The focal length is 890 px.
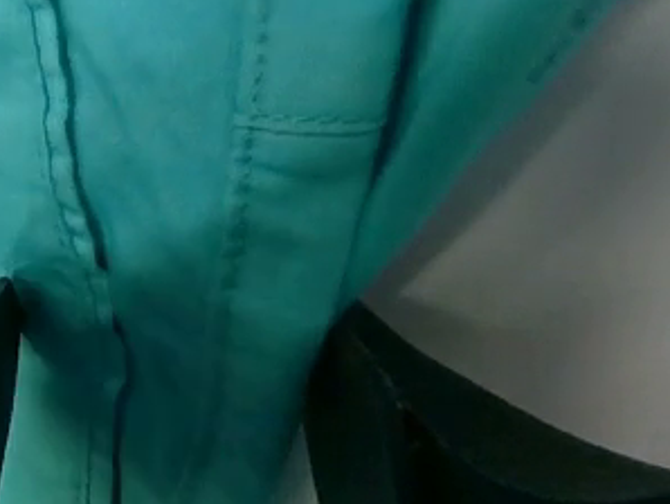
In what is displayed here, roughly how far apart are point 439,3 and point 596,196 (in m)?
0.04

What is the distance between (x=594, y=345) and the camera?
137 mm

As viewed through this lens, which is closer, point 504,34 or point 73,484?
point 504,34

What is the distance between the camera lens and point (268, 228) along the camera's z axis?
4.60 inches

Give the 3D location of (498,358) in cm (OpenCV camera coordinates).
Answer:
(2.4, 1.6, 14.3)

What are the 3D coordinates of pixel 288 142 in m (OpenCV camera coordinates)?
(-0.006, -0.014, 0.111)

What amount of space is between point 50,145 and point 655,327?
0.09 m

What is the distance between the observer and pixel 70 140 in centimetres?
12.4

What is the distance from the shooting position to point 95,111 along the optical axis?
122 millimetres

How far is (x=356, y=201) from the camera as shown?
4.51 inches

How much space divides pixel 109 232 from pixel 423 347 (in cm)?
5.4

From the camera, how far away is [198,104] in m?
0.11

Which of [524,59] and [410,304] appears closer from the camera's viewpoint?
[524,59]

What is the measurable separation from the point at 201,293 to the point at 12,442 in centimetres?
5.6

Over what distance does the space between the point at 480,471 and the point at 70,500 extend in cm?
9.7

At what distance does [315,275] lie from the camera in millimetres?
120

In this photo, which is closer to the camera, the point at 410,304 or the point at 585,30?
the point at 585,30

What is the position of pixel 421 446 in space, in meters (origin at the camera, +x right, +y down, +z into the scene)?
(0.008, 0.018, 0.086)

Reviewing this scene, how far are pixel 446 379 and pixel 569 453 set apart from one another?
22mm

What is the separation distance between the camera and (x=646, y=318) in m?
0.13

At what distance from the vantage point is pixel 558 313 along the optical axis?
0.14 meters
